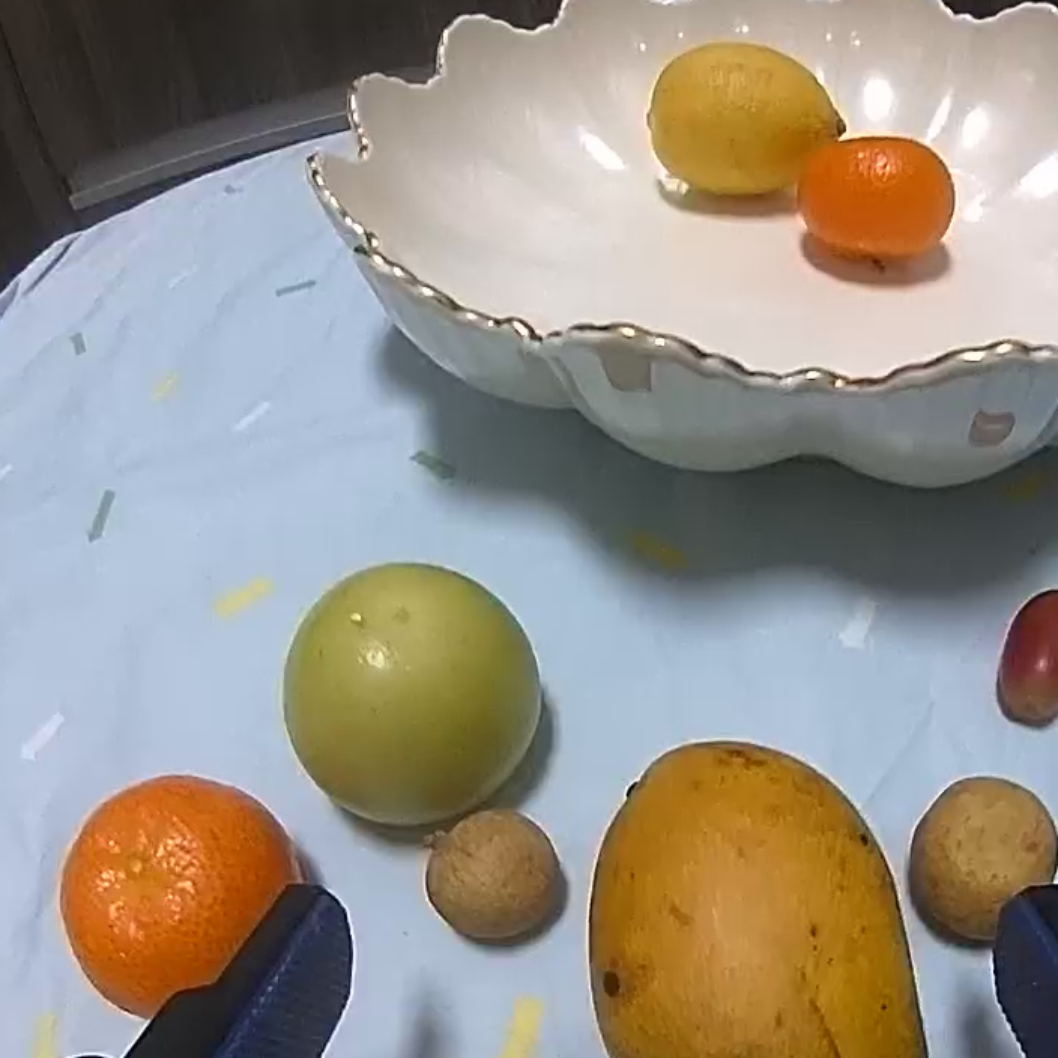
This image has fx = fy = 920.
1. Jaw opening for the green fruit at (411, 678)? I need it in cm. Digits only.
4.5
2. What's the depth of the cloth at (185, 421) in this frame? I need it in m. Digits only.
0.246
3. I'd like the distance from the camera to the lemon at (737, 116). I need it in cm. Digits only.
25.4
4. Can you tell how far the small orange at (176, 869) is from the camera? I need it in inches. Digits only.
5.2
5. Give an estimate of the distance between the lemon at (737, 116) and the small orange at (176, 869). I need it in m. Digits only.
0.257
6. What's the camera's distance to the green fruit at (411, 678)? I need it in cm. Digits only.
14.7
